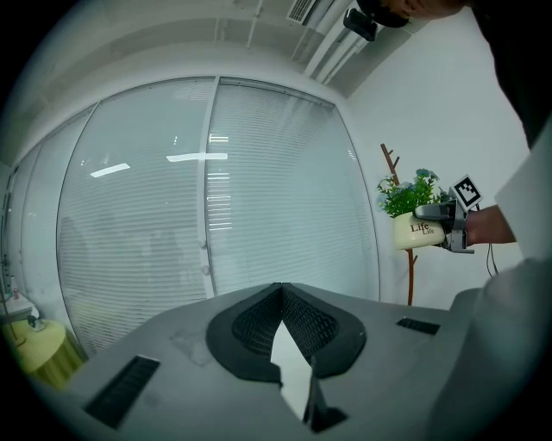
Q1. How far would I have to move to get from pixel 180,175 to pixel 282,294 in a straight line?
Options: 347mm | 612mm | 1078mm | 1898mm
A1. 612mm

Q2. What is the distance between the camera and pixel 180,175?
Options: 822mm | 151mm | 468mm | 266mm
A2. 468mm

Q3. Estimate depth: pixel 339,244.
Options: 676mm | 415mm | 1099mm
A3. 676mm

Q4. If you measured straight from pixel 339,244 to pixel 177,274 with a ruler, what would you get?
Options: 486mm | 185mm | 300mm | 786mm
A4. 786mm

